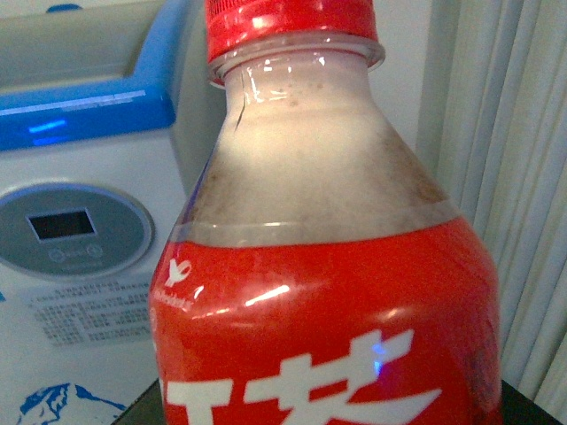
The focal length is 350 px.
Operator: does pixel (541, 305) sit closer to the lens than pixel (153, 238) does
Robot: No.
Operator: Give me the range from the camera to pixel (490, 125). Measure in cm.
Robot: 53.0 centimeters.
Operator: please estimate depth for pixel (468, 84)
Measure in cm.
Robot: The depth is 55.3 centimeters.
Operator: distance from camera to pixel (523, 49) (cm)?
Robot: Roughly 44.1 centimeters.
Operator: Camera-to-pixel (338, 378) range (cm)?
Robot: Pixel (338, 378) sits about 6.0 centimeters away.
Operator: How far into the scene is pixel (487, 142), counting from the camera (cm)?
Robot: Its depth is about 54.5 centimeters.
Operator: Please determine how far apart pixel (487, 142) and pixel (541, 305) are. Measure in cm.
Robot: I'd say 24.9 centimeters.
